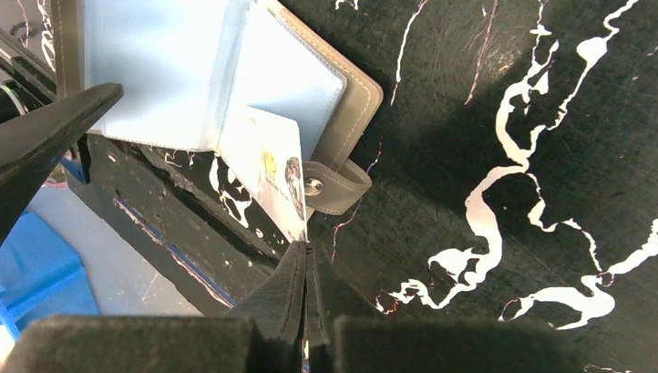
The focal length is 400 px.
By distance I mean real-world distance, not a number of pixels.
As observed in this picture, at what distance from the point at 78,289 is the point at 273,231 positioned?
47.3 centimetres

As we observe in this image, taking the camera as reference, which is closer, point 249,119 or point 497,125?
point 497,125

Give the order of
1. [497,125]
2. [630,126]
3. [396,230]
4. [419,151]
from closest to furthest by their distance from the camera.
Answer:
[630,126] → [497,125] → [419,151] → [396,230]

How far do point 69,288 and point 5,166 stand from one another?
0.495 meters

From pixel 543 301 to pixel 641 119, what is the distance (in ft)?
0.258

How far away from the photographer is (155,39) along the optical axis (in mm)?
175

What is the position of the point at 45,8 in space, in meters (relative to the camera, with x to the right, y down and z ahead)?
(-0.217, -0.136, 0.292)

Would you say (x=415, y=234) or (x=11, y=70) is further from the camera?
(x=11, y=70)

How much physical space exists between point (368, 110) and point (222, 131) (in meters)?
0.096

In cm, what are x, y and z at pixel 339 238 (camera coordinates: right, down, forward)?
(0.5, 2.8, 21.5)

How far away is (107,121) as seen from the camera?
0.198 m

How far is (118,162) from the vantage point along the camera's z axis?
345 millimetres

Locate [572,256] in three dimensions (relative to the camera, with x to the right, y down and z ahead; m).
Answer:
(0.089, 0.026, 0.147)

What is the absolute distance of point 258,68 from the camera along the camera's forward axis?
186mm

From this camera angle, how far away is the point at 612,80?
0.119 meters

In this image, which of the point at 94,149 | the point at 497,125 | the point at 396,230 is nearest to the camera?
the point at 497,125

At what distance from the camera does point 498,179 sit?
15.1 centimetres

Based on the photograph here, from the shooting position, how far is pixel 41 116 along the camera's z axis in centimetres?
16.9

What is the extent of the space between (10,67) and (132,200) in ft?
0.626

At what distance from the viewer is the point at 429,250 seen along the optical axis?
18.4cm

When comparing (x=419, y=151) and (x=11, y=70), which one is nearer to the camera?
(x=419, y=151)

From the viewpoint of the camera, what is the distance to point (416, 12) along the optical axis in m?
0.141

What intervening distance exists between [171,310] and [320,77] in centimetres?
35.0
